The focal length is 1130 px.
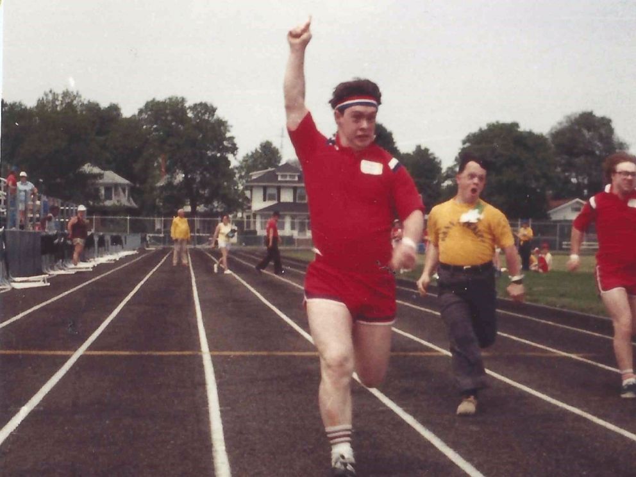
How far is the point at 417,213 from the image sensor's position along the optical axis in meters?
5.53

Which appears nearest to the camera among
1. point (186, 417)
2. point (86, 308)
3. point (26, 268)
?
point (186, 417)

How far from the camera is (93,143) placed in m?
56.5

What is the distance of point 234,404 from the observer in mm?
7809

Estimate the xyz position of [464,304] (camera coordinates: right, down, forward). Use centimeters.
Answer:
(102, 46, 786)

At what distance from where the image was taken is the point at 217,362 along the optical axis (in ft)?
33.3

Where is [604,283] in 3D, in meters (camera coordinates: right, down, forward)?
(2.22, 0.34, 8.70)

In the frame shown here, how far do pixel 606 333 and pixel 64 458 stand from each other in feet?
30.7

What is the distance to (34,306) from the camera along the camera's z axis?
52.6ft

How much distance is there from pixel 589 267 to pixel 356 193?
127ft

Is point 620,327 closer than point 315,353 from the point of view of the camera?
Yes

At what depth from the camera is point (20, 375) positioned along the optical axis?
9.00 m

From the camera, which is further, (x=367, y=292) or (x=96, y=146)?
(x=96, y=146)

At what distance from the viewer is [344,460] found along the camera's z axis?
5.34 metres

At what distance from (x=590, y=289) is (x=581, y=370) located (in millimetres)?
15001

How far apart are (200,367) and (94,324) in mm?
4230

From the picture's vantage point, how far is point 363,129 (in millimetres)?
5535

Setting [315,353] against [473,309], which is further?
[315,353]

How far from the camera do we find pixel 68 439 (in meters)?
6.48

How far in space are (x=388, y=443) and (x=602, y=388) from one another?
3121mm

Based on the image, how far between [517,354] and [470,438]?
477cm

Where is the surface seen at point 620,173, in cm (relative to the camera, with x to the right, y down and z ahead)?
(232, -50, 865)

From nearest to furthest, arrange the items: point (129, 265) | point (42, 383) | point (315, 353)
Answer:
point (42, 383), point (315, 353), point (129, 265)
